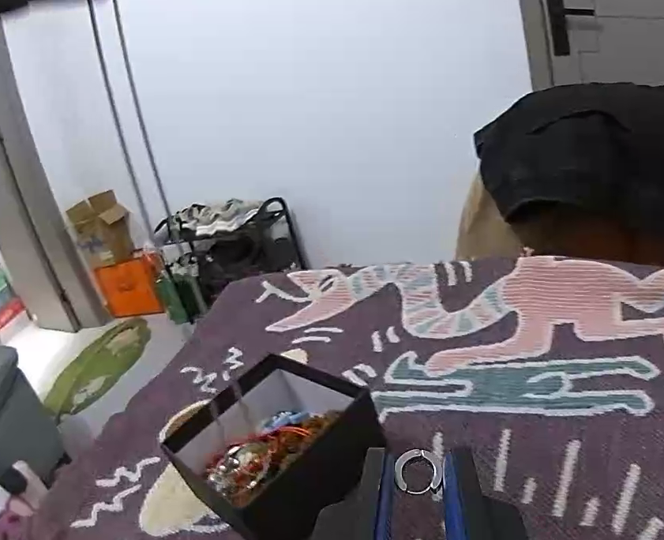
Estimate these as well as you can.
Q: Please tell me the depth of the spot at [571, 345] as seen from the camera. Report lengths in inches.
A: 14.4 in
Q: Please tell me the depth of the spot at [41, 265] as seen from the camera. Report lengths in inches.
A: 102.5 in
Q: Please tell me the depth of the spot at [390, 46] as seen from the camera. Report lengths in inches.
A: 61.5 in
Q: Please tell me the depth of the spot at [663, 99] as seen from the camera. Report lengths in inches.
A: 21.0 in
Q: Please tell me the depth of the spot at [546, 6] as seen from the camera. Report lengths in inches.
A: 50.2 in
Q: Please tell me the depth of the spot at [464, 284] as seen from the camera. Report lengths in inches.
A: 18.5 in
